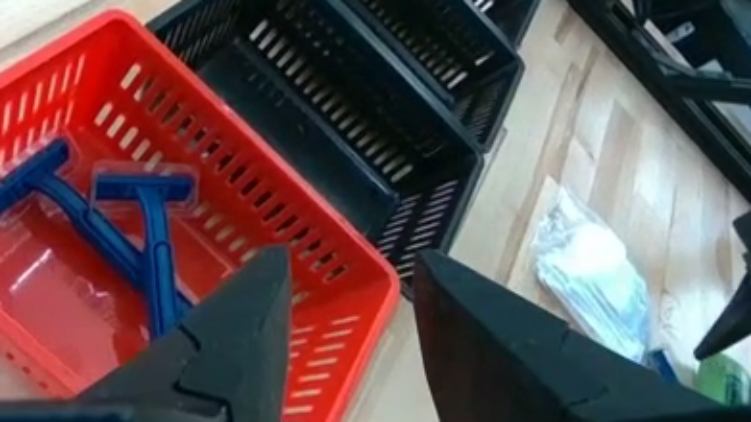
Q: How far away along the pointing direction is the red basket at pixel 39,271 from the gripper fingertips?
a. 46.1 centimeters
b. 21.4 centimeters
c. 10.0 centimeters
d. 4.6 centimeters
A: c
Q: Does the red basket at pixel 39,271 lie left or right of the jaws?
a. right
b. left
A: b
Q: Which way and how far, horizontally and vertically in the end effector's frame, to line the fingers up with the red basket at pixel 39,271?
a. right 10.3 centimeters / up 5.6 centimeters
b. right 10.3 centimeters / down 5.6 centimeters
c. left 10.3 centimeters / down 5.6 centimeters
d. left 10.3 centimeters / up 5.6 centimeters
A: c
